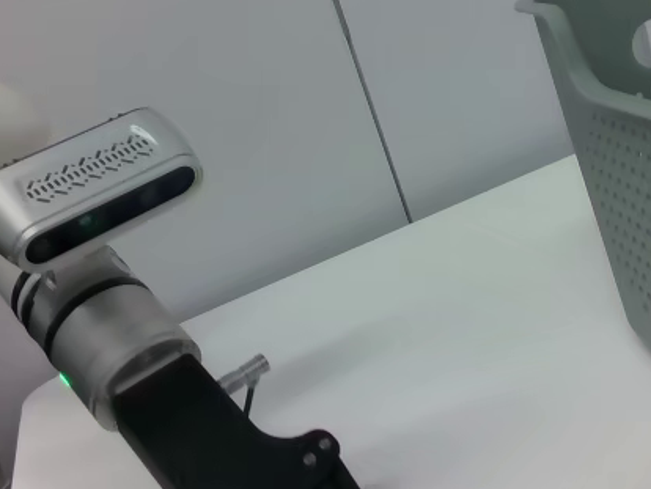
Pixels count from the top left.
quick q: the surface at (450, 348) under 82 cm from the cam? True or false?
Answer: true
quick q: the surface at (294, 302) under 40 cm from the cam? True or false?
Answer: false
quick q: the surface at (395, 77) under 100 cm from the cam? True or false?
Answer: true
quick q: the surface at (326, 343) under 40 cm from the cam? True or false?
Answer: false
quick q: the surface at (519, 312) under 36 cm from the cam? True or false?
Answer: false
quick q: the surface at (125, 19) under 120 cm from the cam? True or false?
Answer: true
